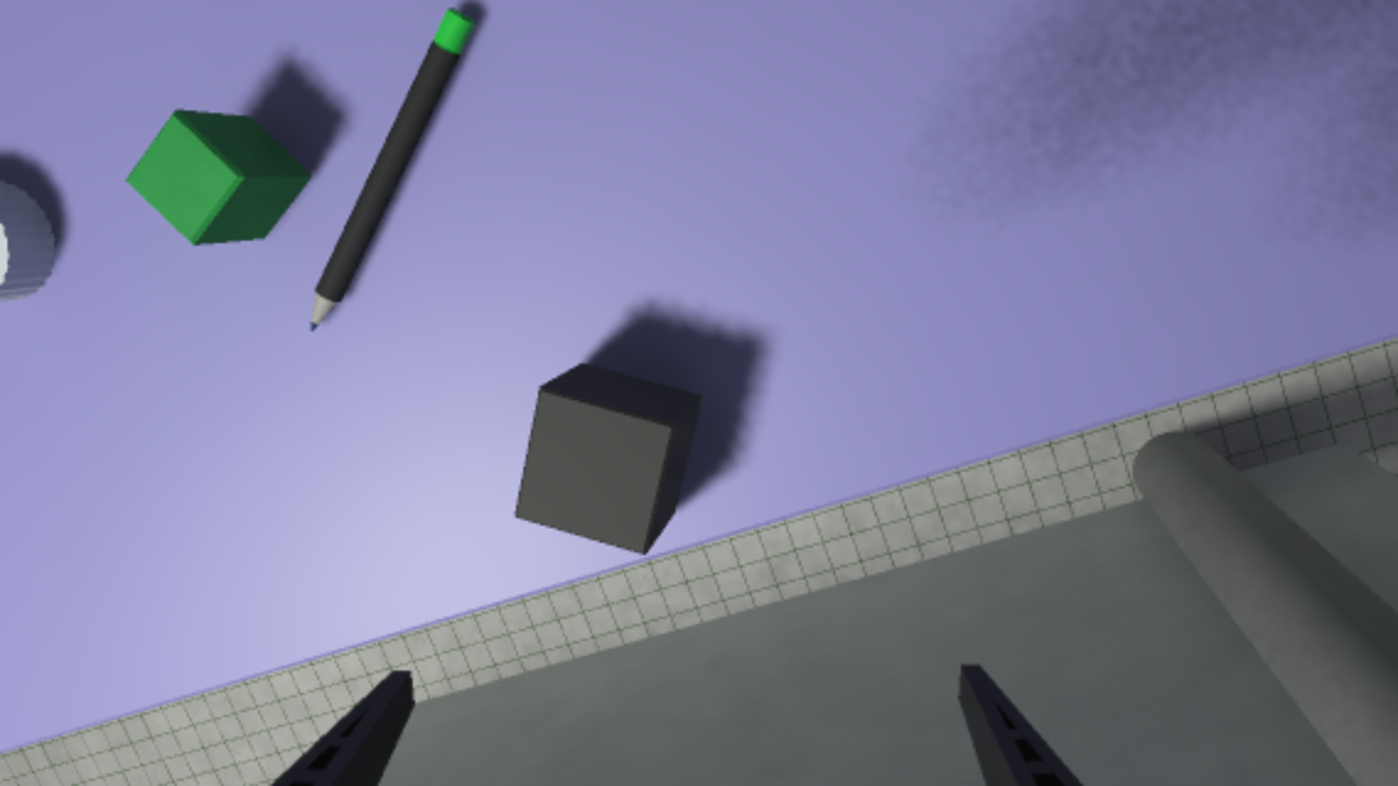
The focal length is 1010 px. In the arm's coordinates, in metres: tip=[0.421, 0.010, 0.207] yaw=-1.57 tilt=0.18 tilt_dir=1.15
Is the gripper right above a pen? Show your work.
Pen: pixel (391, 160)
Spot straight below the gripper: (793, 440)
Gap right in the image ≈ -0.138 m
Gap up in the image ≈ 0.097 m
Image right, in the arm's axes = (cos(yaw), sin(yaw)) = (cos(-1.57), sin(-1.57)) = (0.001, -1.000)
Image up, in the arm's axes = (-sin(yaw), cos(yaw)) = (1.000, 0.001)
Move = gap right × image right + gap up × image up = -0.138 × (0.001, -1.000) + 0.097 × (1.000, 0.001) = (0.097, 0.138) m
New position = tip + move = (0.421, 0.010) + (0.097, 0.138) = (0.518, 0.148) m
Distance to move = √(0.097² + 0.138²) = 0.169 m
Lined up (within 0.02 m)? 0.169 ≥ 0.02, so no
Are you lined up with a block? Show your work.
Block: pixel (608, 455)
Spot straight below the gripper: (793, 440)
Gap right in the image ≈ -0.054 m
Gap up in the image ≈ 0.005 m
Image right, in the arm's axes = (cos(yaw), sin(yaw)) = (cos(-1.57), sin(-1.57)) = (0.001, -1.000)
Image up, in the arm's axes = (-sin(yaw), cos(yaw)) = (1.000, 0.001)
Move = gap right × image right + gap up × image up = -0.054 × (0.001, -1.000) + 0.005 × (1.000, 0.001) = (0.005, 0.054) m
New position = tip + move = (0.421, 0.010) + (0.005, 0.054) = (0.426, 0.064) m
Distance to move = √(0.005² + 0.054²) = 0.054 m
Lined up (within 0.02 m)? 0.054 ≥ 0.02, so no
